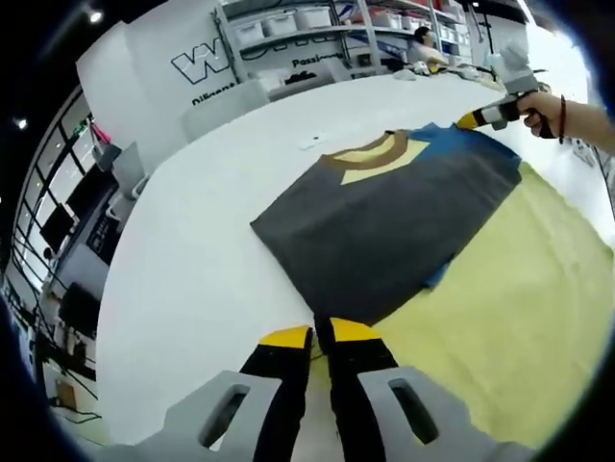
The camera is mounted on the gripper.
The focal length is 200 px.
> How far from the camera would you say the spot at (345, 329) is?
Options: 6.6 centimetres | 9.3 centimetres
9.3 centimetres
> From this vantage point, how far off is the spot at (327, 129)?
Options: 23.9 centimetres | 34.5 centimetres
34.5 centimetres
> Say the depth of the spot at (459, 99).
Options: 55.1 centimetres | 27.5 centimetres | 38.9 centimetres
38.9 centimetres
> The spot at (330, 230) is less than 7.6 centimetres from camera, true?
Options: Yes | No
No
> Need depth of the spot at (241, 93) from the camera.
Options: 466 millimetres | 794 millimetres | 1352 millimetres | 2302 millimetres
794 millimetres
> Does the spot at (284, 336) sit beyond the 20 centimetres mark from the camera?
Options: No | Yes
No
